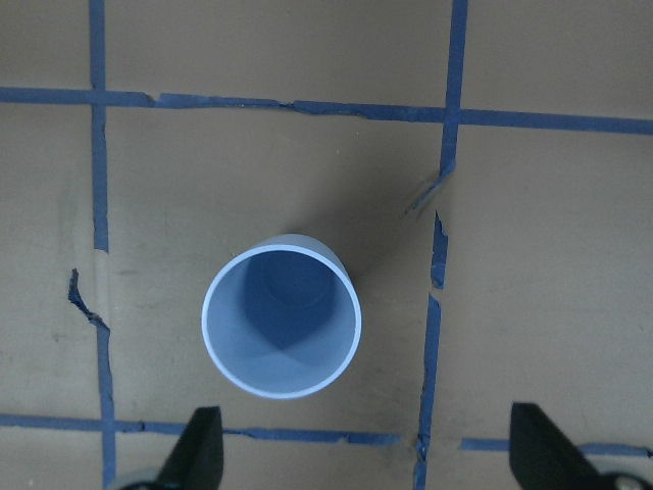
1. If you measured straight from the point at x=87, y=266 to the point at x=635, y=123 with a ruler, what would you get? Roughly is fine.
Approximately 39 cm.
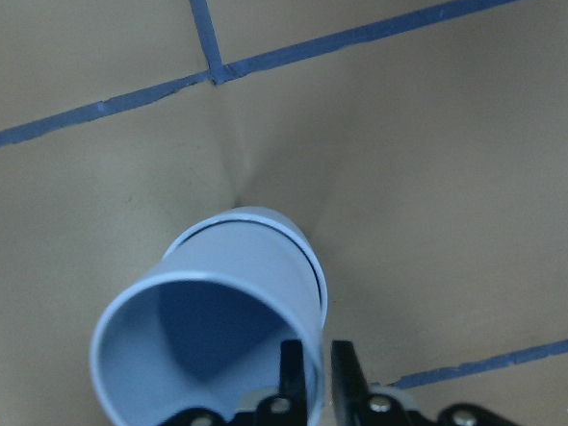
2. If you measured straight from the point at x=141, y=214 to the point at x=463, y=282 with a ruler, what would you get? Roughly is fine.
Approximately 22 cm.
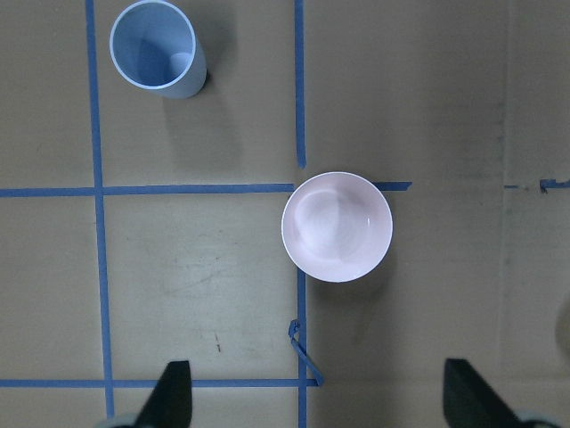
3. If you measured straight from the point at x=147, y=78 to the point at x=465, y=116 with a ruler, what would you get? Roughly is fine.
Approximately 36 cm.
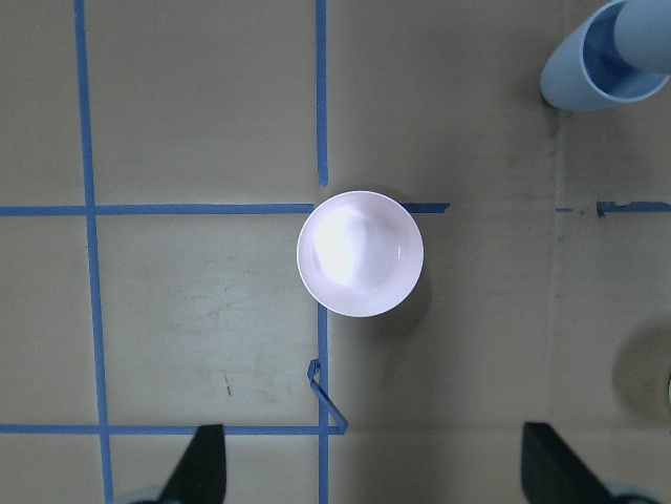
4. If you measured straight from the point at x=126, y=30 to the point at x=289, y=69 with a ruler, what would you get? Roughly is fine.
Approximately 17 cm.
